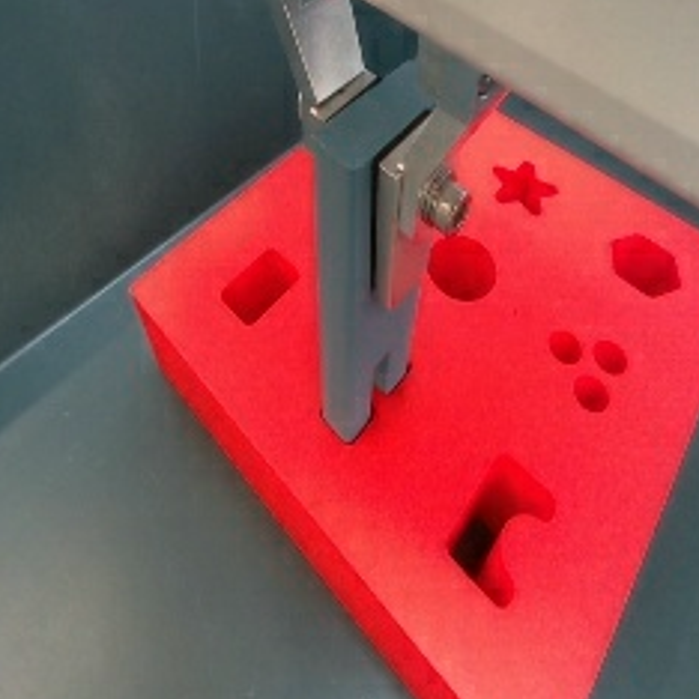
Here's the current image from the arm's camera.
**Question:** Depth of the board at 646,461 from the viewer, in cm?
**Answer:** 18.8

**Question:** 15 centimetres — is the surface at 177,563 closer than that to the camera?
**Answer:** No.

**Question:** So how far away from us is the surface at 180,327 in this picture, in cm?
**Answer:** 21.9

**Question:** Camera-to-surface at 631,419 range, in cm?
**Answer:** 19.7

**Question:** What's the range from the camera to the surface at 578,231, in cm?
**Answer:** 25.2

**Question:** Is the surface at 667,333 farther from the camera than the surface at 327,539?
**Answer:** Yes.

**Question:** What depth would a depth sensor at the camera report for the surface at 276,109, in cm?
**Answer:** 34.7

